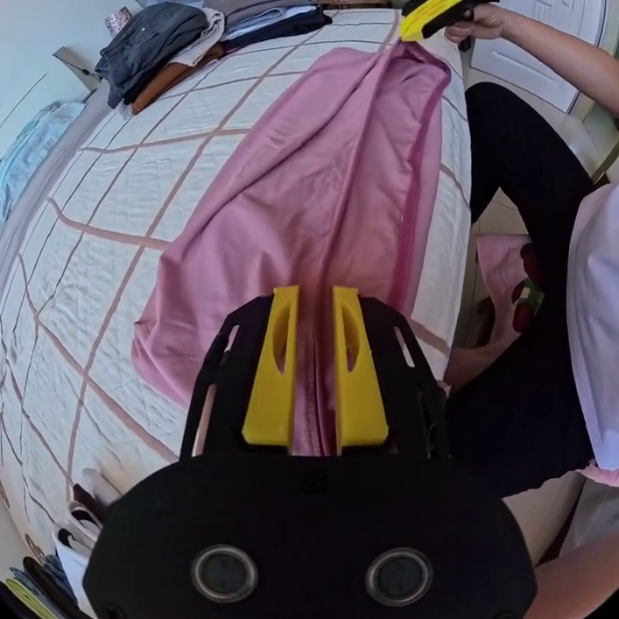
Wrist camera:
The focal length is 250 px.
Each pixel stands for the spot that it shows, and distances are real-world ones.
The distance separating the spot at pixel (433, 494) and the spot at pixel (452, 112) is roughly 48.0 centimeters.
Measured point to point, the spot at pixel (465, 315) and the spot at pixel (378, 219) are 75.0 centimeters apart.
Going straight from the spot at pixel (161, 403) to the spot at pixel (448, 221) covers 35.4 centimeters.
